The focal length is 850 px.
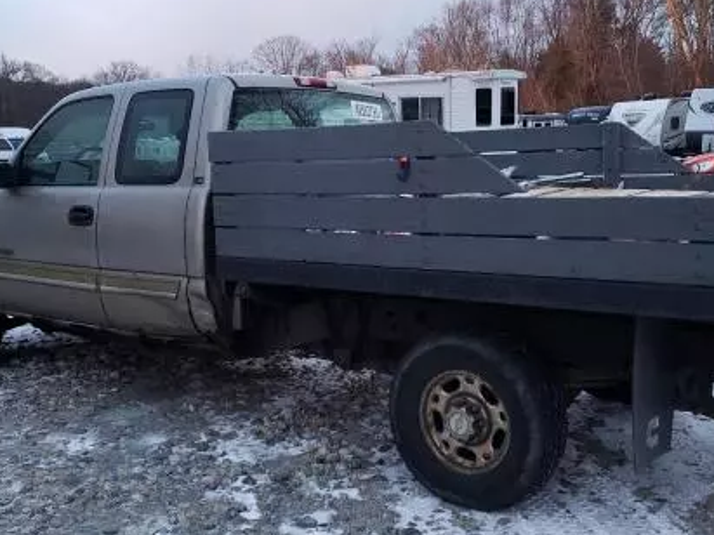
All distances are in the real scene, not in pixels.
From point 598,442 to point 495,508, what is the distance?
3.85 feet

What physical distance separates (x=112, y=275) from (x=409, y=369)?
210 centimetres

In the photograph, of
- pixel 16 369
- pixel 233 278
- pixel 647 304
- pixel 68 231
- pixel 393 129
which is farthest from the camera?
pixel 16 369

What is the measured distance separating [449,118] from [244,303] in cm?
1876

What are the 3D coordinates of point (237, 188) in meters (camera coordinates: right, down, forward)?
(-0.61, -0.41, 4.36)

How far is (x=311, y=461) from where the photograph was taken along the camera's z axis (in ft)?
15.0

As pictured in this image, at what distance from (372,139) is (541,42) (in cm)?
6146

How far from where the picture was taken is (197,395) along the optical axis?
5.76m

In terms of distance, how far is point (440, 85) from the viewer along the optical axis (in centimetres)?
2263

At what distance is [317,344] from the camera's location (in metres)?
4.82

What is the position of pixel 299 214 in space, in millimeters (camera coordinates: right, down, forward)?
(-280, -260, 4160)

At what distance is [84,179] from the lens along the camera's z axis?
210 inches

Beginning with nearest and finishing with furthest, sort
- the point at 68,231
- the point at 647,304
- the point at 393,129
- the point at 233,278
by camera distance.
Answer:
the point at 647,304 < the point at 393,129 < the point at 233,278 < the point at 68,231

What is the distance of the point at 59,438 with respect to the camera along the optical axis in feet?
16.5

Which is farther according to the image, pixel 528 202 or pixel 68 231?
pixel 68 231

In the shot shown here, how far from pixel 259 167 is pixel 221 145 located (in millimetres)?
294

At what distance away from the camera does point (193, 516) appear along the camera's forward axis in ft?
13.0

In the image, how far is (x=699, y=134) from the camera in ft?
82.5

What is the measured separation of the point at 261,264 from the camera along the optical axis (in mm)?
4326

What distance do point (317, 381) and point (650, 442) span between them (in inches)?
115

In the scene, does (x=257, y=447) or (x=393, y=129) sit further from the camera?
(x=257, y=447)

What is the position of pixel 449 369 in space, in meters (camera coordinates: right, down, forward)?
(0.42, 0.46, 3.85)

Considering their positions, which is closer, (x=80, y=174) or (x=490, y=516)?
(x=490, y=516)
